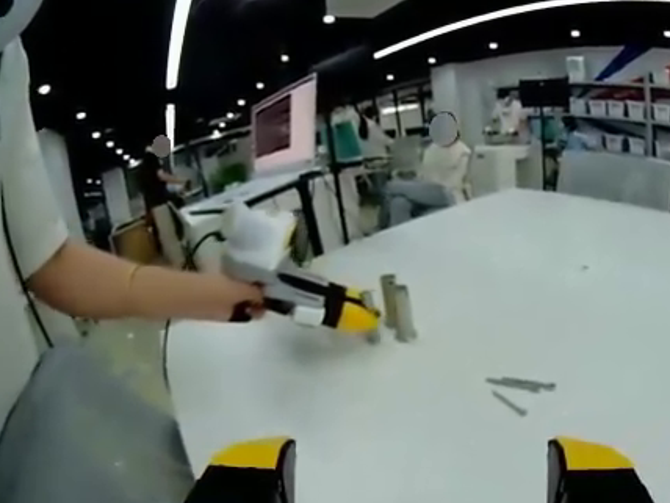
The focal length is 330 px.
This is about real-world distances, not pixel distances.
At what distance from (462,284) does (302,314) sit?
0.256 metres

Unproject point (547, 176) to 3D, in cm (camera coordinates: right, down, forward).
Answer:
(246.9, -99.7, 333.6)

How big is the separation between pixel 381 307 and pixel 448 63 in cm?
626.6

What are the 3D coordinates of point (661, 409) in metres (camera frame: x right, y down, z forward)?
(0.271, 0.128, 0.152)

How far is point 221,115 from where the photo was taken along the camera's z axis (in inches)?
203.54

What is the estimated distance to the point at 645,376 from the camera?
19.3 centimetres

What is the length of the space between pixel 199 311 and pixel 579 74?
588.4 centimetres

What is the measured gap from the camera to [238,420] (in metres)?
0.297

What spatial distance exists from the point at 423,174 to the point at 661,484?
2544 mm

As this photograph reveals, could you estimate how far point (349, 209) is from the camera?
96.04 inches

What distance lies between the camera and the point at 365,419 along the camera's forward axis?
0.872 ft

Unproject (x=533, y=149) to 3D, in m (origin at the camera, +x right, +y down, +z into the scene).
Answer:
(2.278, -1.314, 3.347)

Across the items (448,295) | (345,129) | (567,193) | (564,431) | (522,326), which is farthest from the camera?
(345,129)

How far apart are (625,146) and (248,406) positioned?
5498mm

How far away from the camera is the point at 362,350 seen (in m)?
0.369

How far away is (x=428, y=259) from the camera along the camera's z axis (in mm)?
586

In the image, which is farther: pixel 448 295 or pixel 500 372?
pixel 448 295

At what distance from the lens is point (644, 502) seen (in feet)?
0.114

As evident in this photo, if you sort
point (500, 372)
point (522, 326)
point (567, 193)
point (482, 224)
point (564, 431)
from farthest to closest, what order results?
point (567, 193) > point (482, 224) > point (522, 326) > point (500, 372) > point (564, 431)

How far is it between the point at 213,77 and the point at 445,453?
17.830ft

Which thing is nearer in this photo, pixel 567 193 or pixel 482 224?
pixel 482 224

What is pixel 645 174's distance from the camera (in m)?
0.676

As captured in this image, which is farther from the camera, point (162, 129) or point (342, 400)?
point (162, 129)
